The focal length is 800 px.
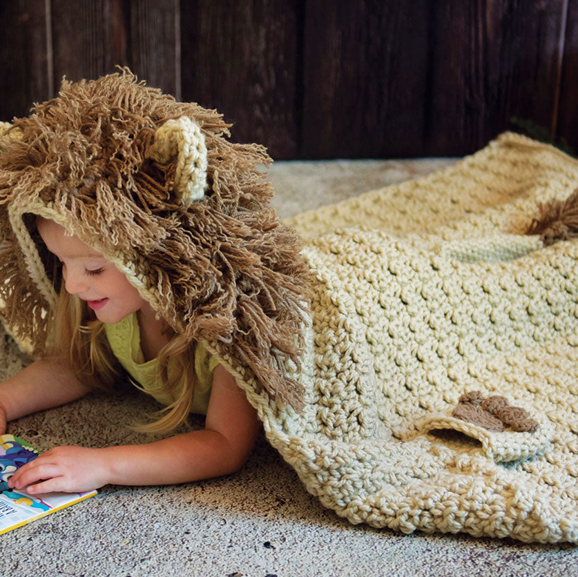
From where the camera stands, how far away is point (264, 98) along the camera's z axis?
77.7 inches

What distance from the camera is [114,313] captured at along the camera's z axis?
96cm

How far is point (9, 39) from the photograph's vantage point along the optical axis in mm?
1870

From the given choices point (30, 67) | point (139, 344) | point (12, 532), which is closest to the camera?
point (12, 532)

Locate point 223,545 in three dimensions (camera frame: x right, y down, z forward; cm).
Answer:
(-7, 28, 87)

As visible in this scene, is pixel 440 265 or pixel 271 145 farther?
pixel 271 145

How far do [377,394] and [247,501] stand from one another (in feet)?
0.70

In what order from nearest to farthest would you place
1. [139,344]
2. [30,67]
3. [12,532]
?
[12,532], [139,344], [30,67]

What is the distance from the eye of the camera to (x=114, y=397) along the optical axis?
120 cm

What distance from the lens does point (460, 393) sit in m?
1.10

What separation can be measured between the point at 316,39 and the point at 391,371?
115 cm

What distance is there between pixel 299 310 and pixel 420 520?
0.27 meters

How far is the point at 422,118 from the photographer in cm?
203

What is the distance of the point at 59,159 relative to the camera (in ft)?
2.74

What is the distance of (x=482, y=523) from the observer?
2.88 ft

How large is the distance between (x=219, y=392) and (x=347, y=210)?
2.36ft

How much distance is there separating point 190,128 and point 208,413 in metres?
0.37

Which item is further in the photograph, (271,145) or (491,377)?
(271,145)

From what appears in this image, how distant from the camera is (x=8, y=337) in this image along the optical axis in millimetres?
1370

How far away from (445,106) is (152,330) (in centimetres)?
122

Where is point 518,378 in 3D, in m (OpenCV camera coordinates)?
(0.32, 0.13, 1.13)

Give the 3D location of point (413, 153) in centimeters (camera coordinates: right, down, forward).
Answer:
(32, -35, 206)
